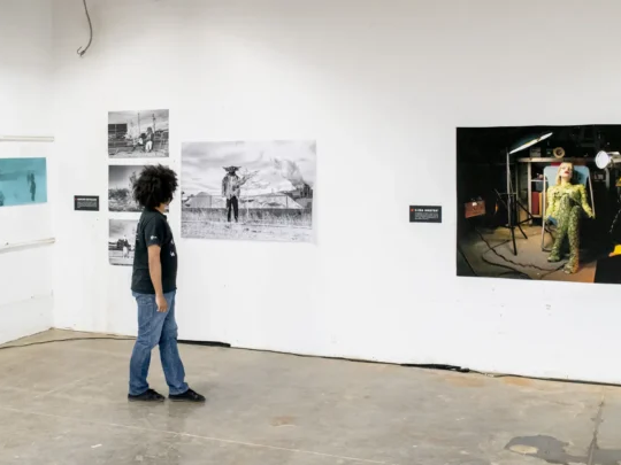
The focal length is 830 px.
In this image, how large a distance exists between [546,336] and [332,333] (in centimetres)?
170

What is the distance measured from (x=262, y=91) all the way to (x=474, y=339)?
2.66 m

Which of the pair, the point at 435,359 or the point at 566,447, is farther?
the point at 435,359

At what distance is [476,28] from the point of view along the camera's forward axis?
621 cm

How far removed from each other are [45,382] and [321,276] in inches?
91.0

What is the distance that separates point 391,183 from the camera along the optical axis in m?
6.53

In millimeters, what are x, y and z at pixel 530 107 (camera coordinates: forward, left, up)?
(6092, -1618, 921)

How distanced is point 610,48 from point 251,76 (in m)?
2.82

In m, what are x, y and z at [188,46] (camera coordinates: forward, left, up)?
(7.14, 1.06, 1.62)

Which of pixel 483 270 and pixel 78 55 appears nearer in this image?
pixel 483 270

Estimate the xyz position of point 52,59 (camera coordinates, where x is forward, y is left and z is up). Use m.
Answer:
(7.66, 2.41, 1.62)

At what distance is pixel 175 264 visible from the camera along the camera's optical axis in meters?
5.54

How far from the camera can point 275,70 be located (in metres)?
6.85

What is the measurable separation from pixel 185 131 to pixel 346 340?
7.52 ft

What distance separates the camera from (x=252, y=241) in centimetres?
704

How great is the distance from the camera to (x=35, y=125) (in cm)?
752

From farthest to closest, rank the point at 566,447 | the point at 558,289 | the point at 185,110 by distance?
the point at 185,110 > the point at 558,289 > the point at 566,447

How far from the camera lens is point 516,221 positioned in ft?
20.3

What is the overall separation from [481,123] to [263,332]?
251cm

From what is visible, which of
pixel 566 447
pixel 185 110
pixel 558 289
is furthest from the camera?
pixel 185 110

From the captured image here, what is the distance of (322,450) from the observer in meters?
4.73

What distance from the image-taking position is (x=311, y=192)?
268 inches
